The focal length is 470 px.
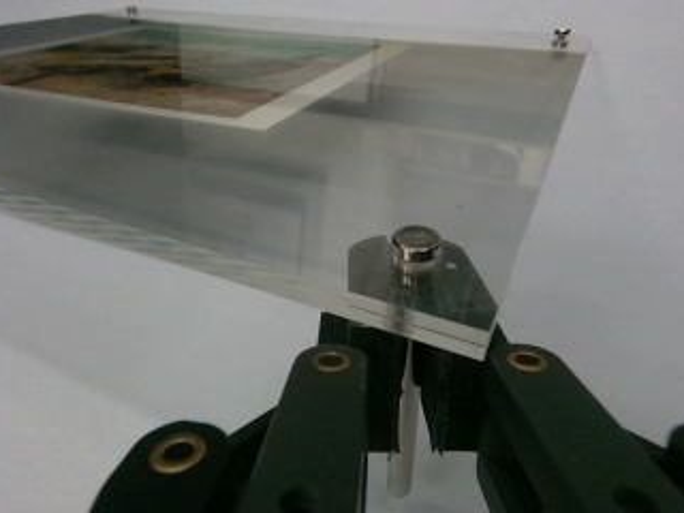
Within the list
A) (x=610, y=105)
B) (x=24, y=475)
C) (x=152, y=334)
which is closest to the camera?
(x=24, y=475)

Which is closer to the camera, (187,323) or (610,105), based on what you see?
(187,323)

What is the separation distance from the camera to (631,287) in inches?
5.69

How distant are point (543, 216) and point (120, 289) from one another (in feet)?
0.533

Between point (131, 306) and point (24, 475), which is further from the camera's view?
point (131, 306)

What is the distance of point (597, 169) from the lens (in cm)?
18.1

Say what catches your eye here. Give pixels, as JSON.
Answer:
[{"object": "matching white post", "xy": [405, 456]}]

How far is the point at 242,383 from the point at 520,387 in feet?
0.332

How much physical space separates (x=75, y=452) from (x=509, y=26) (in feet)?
0.964

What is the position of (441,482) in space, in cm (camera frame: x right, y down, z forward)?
(2.3, 5.3, 10.8)

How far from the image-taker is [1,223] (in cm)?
22.2

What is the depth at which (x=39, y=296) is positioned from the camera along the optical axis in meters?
0.186

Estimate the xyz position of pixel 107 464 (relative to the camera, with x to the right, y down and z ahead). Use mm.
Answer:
(-68, 60, 137)

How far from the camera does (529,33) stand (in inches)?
10.29

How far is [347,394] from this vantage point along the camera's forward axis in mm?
65

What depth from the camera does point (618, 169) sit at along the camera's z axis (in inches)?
7.03

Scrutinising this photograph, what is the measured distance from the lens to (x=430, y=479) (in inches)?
4.06
